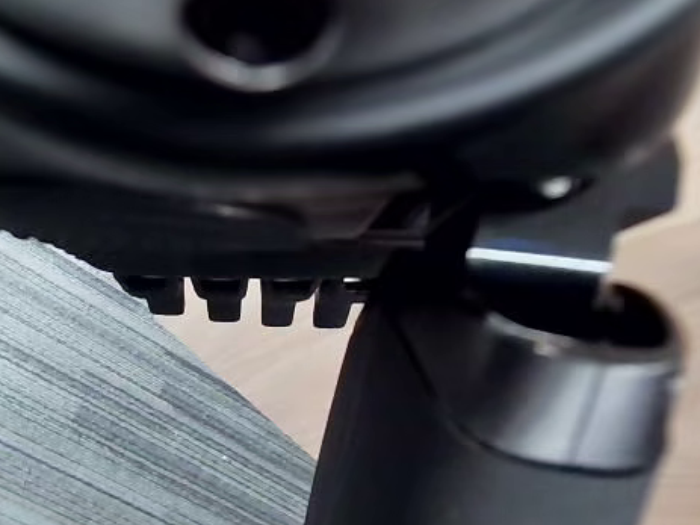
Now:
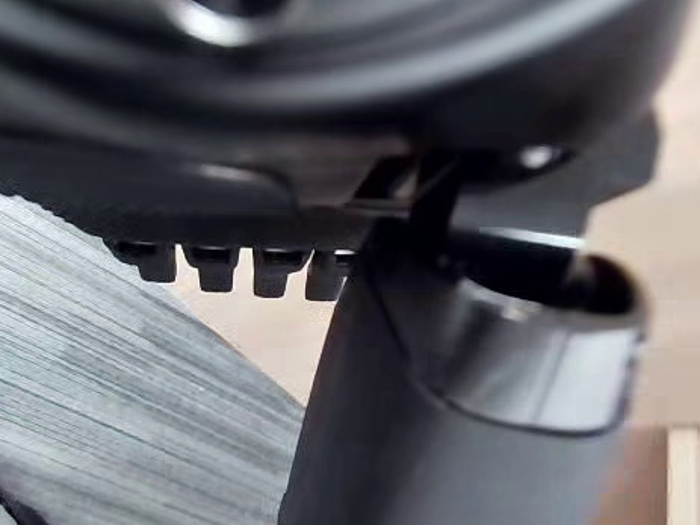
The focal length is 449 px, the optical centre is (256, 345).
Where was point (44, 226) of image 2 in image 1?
[66, 280]
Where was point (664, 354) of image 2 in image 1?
out of view
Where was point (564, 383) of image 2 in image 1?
moved
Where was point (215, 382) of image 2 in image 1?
[237, 450]
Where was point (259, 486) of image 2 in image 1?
out of view
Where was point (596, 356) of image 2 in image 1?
moved
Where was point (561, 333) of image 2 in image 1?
moved
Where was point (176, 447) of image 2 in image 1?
out of view
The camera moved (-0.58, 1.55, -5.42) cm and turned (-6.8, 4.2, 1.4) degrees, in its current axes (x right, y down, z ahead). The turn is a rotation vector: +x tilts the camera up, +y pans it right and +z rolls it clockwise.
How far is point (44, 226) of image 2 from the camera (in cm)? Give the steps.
Match in image 1: (66, 280)
Lens distortion: small
Corrected for the turn = (66, 280) rotated by (6.8, -4.2, -1.4) degrees = (18, 226)
Shift in x = 18 − 44 = -26 px
Pixels from centre = 18 − 256 = -238 px
Depth = (focal length × move right − pixels from centre × move ahead) / shift = (449 × (-0.58) − (-238) × (-5.42)) / (-26) = (-260.42 − 1289.96) / (-26) = -1550.38 / (-26) = 59.6 cm
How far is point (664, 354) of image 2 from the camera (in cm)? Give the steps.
Match in image 1: out of view, so can't triangulate
Depth by eye ≈ 33.4 cm
